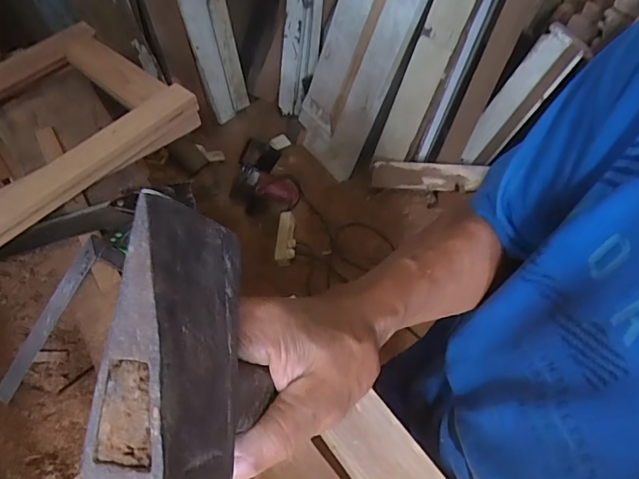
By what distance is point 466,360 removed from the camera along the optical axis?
0.425 meters

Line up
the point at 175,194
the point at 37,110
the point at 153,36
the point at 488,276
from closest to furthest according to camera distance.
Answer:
1. the point at 488,276
2. the point at 175,194
3. the point at 37,110
4. the point at 153,36

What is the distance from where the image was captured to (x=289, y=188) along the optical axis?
1.633m

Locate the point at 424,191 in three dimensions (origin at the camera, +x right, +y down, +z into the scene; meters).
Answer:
(0.388, -0.179, 1.769)

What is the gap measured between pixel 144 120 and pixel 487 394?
685mm

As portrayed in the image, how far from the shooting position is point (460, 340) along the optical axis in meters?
0.430

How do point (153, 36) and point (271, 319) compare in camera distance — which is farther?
point (153, 36)

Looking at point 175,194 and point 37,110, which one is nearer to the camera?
point 175,194

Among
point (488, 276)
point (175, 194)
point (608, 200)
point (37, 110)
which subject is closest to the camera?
point (608, 200)

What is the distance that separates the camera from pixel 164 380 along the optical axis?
15.4 cm

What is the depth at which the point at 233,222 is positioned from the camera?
1.505 m

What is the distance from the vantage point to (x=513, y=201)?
360mm

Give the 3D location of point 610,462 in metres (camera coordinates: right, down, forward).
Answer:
(0.164, 0.127, 0.278)

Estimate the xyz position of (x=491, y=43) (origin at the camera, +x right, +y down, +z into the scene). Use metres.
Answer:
(0.593, -0.682, 1.667)

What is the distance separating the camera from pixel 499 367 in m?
0.383

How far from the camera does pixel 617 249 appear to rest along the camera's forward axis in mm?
265

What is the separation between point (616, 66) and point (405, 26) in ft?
4.966

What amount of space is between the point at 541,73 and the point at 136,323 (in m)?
1.794

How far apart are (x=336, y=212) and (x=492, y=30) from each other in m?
0.826

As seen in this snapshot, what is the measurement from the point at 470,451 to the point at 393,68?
163.2cm

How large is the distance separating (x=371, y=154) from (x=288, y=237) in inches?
19.06

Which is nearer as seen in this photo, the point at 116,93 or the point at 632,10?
the point at 116,93

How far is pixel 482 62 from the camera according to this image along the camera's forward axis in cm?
170.7
